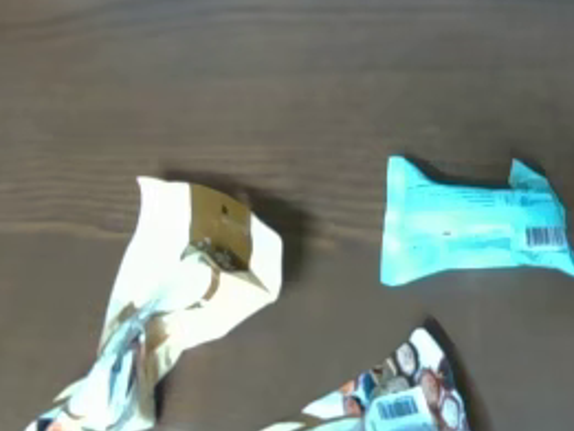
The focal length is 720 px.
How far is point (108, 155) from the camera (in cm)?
60.4
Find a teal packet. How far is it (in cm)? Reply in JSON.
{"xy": [454, 225], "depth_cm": 44.2}
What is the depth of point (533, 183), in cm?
43.9
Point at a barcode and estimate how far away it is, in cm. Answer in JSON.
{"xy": [542, 236], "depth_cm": 42.6}
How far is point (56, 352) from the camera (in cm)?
54.6
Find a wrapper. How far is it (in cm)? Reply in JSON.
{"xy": [199, 271], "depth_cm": 47.6}
